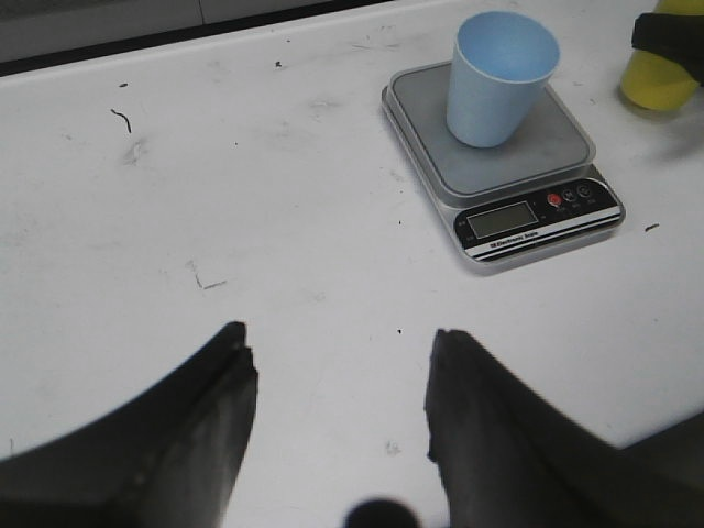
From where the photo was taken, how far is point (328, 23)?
577mm

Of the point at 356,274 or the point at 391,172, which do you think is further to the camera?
the point at 391,172

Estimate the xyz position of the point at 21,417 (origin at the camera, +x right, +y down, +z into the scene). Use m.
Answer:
(-0.214, 0.115, 0.351)

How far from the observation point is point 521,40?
1.344ft

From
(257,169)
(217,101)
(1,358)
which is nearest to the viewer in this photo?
(1,358)

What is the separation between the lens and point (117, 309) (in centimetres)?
39.4

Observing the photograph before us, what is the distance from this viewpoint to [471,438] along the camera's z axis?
3.87 inches

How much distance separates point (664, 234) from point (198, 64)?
453 millimetres

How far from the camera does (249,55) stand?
0.544 meters

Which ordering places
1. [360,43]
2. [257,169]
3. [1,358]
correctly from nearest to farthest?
[1,358], [257,169], [360,43]

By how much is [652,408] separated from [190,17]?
530 millimetres

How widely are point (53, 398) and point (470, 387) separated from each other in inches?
13.67

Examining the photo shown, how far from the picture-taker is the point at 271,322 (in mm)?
395

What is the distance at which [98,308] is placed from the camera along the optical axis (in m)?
0.394

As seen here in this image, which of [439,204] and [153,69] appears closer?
[439,204]

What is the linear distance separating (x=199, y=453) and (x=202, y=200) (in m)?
0.385

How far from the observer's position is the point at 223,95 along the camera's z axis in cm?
51.4

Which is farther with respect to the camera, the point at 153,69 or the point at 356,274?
the point at 153,69

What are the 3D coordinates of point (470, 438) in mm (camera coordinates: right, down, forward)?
(21, 36, 99)

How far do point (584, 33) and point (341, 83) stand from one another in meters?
0.280

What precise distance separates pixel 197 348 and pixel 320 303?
0.093 m

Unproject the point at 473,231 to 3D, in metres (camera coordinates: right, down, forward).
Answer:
(0.094, -0.006, 0.420)

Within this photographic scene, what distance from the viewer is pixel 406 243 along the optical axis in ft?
1.431
